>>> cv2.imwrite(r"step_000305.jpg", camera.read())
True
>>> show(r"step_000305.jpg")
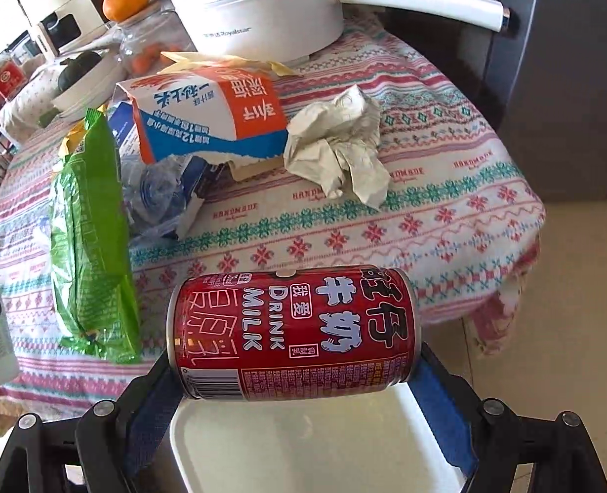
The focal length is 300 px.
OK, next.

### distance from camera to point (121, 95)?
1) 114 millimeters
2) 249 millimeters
2)

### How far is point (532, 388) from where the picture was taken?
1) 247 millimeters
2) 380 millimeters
2)

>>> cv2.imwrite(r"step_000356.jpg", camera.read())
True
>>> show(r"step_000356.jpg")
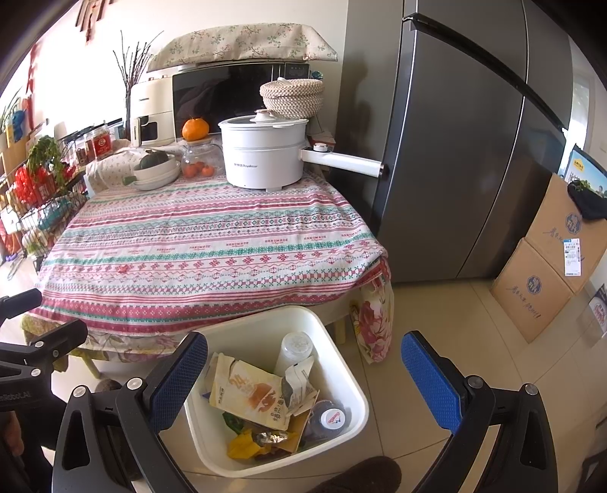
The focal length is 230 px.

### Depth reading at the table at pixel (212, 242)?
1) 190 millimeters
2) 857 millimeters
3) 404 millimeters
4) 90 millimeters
3)

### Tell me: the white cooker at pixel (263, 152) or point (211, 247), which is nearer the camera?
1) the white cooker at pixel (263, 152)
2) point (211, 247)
2)

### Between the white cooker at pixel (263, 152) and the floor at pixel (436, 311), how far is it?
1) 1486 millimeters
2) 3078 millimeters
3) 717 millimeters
3)

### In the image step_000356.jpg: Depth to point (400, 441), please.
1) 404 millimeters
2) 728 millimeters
1)

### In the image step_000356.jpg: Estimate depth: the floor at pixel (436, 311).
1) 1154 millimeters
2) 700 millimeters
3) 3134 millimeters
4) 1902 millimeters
2)

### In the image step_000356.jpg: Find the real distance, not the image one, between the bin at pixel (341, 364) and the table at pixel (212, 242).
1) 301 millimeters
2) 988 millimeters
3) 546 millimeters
1)

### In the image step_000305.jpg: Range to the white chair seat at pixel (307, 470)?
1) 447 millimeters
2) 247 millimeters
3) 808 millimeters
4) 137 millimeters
2)

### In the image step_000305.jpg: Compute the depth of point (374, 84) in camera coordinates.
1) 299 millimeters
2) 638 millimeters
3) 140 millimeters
1)

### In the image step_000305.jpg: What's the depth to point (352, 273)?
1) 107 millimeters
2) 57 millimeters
1)

